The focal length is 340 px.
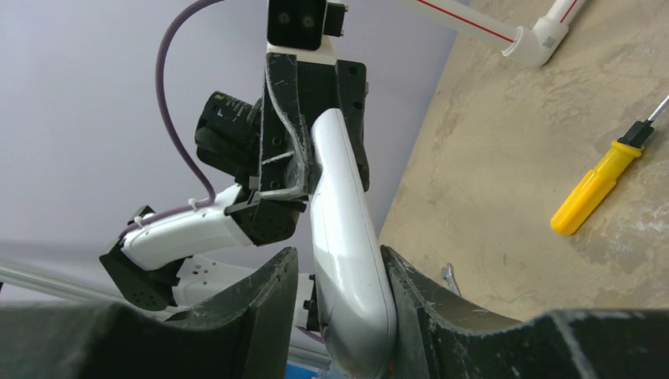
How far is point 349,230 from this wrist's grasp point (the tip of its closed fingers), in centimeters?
2.3

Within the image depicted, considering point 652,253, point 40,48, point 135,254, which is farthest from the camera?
point 40,48

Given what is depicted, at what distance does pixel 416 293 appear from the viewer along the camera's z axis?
89 millimetres

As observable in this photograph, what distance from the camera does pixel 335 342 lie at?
11.5 centimetres

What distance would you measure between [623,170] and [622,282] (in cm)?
8.2

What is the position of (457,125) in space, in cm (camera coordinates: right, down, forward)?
(19.5, -11.4, 57.1)

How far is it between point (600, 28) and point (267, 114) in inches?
13.02

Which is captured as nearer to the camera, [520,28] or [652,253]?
[652,253]

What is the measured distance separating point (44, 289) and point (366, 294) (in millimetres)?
926

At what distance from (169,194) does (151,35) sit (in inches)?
13.10

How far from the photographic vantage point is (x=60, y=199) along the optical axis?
2.418 feet

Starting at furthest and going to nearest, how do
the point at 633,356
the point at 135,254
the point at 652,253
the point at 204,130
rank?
the point at 135,254 > the point at 204,130 > the point at 652,253 > the point at 633,356

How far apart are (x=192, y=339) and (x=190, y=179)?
77.6cm

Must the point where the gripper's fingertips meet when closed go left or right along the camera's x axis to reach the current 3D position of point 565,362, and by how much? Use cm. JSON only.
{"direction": "right", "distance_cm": 2.2}

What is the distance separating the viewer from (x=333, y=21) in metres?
0.258

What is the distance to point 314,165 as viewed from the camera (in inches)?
6.79

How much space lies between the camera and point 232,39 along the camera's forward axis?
723 mm

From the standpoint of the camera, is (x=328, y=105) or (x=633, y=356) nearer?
(x=633, y=356)

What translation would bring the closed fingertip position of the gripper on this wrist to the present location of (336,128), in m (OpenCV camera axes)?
(0.000, -0.061, 0.035)

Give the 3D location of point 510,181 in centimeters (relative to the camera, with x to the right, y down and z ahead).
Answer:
(18.9, -1.4, 38.2)

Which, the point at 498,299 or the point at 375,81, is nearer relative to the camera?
the point at 498,299

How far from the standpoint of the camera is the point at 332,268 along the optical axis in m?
0.122

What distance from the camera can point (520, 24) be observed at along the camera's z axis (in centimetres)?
48.0

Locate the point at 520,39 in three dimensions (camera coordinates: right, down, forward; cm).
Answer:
(19.6, -16.9, 37.1)

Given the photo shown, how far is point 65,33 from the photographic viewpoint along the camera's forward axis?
689mm

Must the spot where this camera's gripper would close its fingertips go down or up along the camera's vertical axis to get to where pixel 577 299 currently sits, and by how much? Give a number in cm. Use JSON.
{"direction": "down", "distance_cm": 5.3}

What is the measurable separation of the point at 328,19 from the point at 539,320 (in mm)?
267
